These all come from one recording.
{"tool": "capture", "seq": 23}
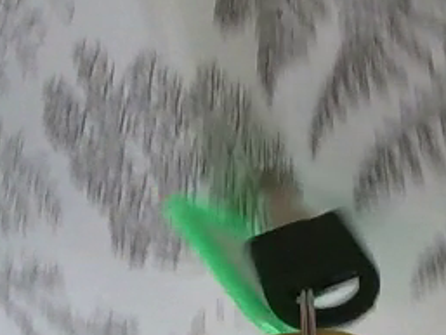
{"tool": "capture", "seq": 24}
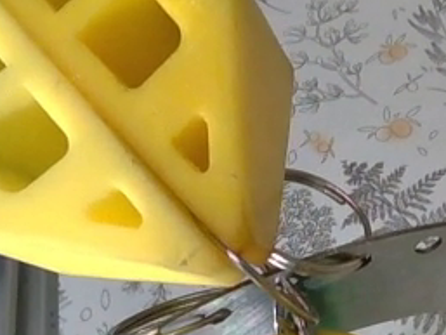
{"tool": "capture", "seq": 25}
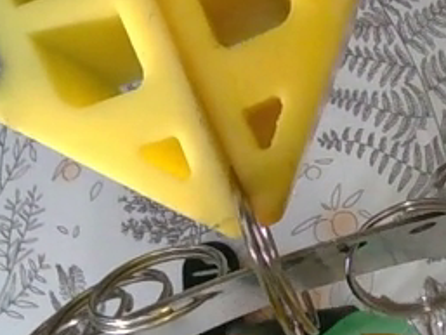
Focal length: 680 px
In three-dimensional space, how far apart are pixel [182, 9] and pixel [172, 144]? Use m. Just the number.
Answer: 0.017
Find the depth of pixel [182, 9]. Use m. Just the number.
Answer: 0.079
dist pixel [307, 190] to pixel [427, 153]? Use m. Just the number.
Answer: 0.051
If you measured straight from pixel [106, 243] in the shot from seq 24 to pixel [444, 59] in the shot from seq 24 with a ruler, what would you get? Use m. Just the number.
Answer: 0.337
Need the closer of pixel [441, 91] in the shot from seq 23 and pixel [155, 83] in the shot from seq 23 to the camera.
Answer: pixel [441, 91] in the shot from seq 23
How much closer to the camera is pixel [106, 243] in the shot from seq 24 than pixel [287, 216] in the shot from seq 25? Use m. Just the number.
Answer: 0.185
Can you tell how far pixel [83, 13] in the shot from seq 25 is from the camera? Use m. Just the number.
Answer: 0.078
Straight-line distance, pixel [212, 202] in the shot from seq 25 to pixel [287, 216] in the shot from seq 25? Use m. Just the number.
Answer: 0.186
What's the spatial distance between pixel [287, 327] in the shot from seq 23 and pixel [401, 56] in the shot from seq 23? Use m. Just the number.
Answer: 0.047
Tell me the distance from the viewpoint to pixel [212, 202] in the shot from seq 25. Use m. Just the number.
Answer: 0.085
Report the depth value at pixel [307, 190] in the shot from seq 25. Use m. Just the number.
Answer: 0.270
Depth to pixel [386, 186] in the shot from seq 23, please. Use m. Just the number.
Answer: 0.116
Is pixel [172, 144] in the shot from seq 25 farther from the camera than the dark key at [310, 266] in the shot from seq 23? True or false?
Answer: False.
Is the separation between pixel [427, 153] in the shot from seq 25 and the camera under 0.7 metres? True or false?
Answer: True.
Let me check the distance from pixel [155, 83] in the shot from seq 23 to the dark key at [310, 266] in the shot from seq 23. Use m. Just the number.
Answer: 0.052
